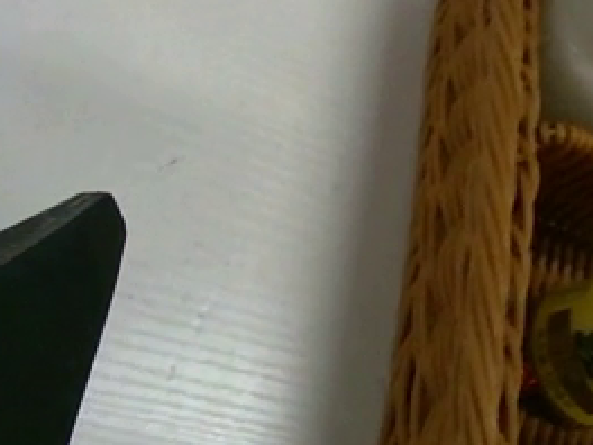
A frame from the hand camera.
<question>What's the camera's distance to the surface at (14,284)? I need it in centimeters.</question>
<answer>11.7 centimeters.</answer>
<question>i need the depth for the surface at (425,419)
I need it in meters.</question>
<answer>0.247 meters.</answer>
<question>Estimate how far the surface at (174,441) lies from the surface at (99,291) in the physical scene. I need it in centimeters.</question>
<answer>10.6 centimeters.</answer>
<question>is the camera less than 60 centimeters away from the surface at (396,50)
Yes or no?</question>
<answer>Yes.</answer>
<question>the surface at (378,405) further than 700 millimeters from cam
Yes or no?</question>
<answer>No.</answer>
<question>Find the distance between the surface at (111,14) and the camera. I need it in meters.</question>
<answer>0.275 meters.</answer>
